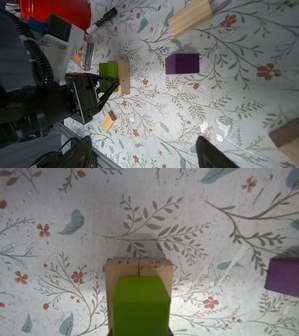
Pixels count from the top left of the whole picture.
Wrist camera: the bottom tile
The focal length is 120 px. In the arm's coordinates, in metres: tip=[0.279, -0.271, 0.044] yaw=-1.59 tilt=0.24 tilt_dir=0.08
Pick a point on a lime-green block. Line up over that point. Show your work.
Lime-green block: at (140, 309)
Spot straight below the gripper: (138, 328)
Offset right in the picture ≈ 0.002 m
Offset up in the picture ≈ 0.033 m
Picture right, in the arm's axes = (cos(yaw), sin(yaw)) = (cos(-1.59), sin(-1.59)) = (-0.019, -1.000)
Picture up, in the arm's axes = (-sin(yaw), cos(yaw)) = (1.000, -0.019)
Move = offset right * picture right + offset up * picture up = 0.002 * (-0.019, -1.000) + 0.033 * (1.000, -0.019) = (0.033, -0.003) m
Target = tip + move = (0.279, -0.271) + (0.033, -0.003) = (0.312, -0.274) m
Distance to move = sqrt(0.033^2 + (-0.003)^2) = 0.033 m
Already lined up (within 0.02 m)? 0.033 >= 0.02, so no
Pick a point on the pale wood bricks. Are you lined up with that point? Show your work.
Pale wood bricks: at (138, 267)
Spot straight below the gripper: (138, 328)
Offset right in the picture ≈ 0.001 m
Offset up in the picture ≈ 0.045 m
Picture right, in the arm's axes = (cos(yaw), sin(yaw)) = (cos(-1.59), sin(-1.59)) = (-0.019, -1.000)
Picture up, in the arm's axes = (-sin(yaw), cos(yaw)) = (1.000, -0.019)
Move = offset right * picture right + offset up * picture up = 0.001 * (-0.019, -1.000) + 0.045 * (1.000, -0.019) = (0.045, -0.002) m
Target = tip + move = (0.279, -0.271) + (0.045, -0.002) = (0.324, -0.273) m
Distance to move = sqrt(0.045^2 + (-0.002)^2) = 0.045 m
Lined up (within 0.02 m)? 0.045 >= 0.02, so no
